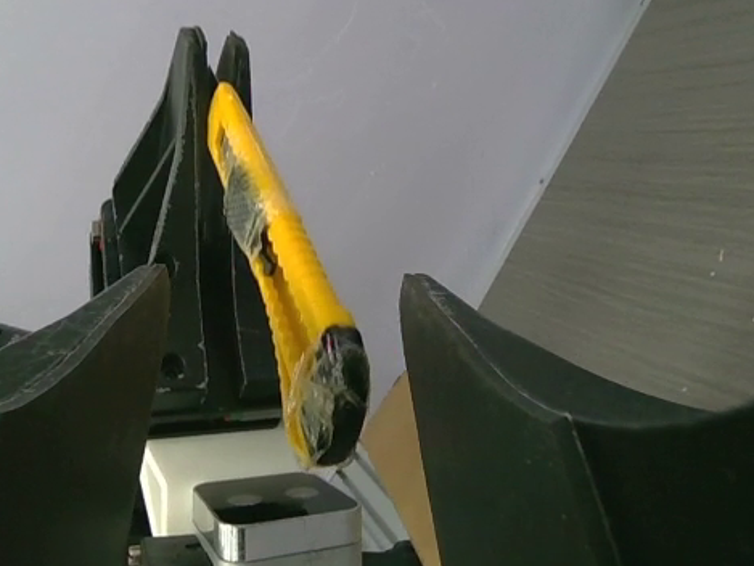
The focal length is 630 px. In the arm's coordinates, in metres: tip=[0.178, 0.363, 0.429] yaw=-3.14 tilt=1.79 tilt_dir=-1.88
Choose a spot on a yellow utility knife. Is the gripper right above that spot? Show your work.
Yellow utility knife: pixel (317, 343)
Going straight down, the gripper lands at: (285, 293)
Error right in the image: about 0.003 m
Error up in the image: about -0.016 m
Image right, in the arm's axes = (cos(yaw), sin(yaw)) = (cos(-3.14), sin(-3.14)) = (-1.000, -0.002)
Image up, in the arm's axes = (-sin(yaw), cos(yaw)) = (0.002, -1.000)
Move = error right * image right + error up * image up = 0.003 * (-1.000, -0.002) + (-0.016) * (0.002, -1.000) = (-0.003, 0.016) m
New position = tip + move = (0.178, 0.363) + (-0.003, 0.016) = (0.175, 0.379) m
Length of the move = sqrt((-0.003)^2 + 0.016^2) = 0.016 m
Lined up (within 0.02 m)? 0.016 < 0.02, so yes
